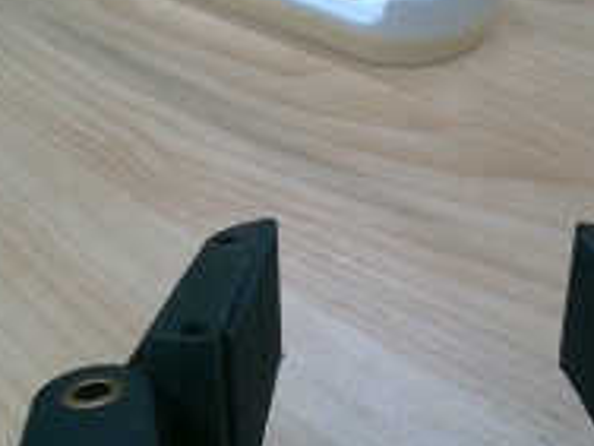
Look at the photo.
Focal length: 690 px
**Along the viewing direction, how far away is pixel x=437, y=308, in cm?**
Around 16.3 cm

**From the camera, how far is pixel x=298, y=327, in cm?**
Around 16.2 cm

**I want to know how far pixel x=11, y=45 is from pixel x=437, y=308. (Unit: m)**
Around 0.190 m

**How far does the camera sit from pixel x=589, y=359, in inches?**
Around 3.6 in

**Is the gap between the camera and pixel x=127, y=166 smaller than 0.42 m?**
Yes

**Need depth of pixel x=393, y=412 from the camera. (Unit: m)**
Around 0.144 m

